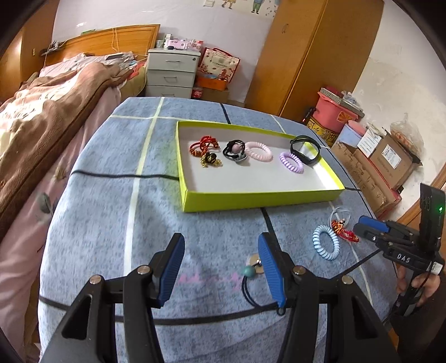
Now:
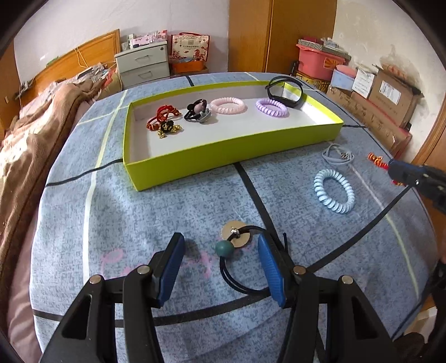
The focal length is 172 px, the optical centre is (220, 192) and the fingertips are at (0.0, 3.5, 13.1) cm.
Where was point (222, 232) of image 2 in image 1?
[250, 260]
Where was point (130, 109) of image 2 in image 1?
[176, 127]
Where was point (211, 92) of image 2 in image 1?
[246, 134]
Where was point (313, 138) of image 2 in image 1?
[318, 198]
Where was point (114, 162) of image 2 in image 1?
[159, 176]
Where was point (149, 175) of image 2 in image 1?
[201, 204]
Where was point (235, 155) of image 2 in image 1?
[265, 203]
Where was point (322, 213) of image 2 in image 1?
[314, 257]
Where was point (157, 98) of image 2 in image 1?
[201, 125]
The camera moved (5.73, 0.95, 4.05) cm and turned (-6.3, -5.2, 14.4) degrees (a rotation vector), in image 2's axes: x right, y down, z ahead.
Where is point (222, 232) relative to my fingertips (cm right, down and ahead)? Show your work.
Match in image 1: (250, 260)
Lens distortion: small
Corrected for the turn = (250, 260) rotated by (6.3, 5.2, -14.4) degrees = (279, 229)
Parallax in x = 279 - 222 = 57 px
Pixels from centre = 279 - 220 = 59 px
Depth = (focal length * move right - pixels from centre * move ahead) / parallax = (172 * 5.73 - 59 * 4.05) / 57 = (985.56 - 238.95) / 57 = 746.61 / 57 = 13.1 cm
Right of the camera = (x - centre x) * depth / focal length = (222 - 220) * 13.1 / 172 = 0.2 cm
Down from the camera = (y - centre y) * depth / focal length = (232 - 192) * 13.1 / 172 = 3.0 cm
From the fingertips = (right, down, depth) - fingertips = (0.2, 3.0, 13.1) - (0.0, 3.5, 13.1) = (0.2, -0.5, 0.0) cm
Between the fingers? yes
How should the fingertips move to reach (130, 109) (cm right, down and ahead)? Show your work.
Match in image 1: (176, 127)
Lens distortion: too large to triangulate
Estimated depth: about 19.2 cm
Right of the camera: about -12.4 cm
Down from the camera: about -11.4 cm
From the fingertips = (right, down, depth) - fingertips = (-12.4, -11.4, 19.2) - (0.0, 3.5, 13.1) = (-12.4, -14.9, 6.1) cm
Between the fingers? no
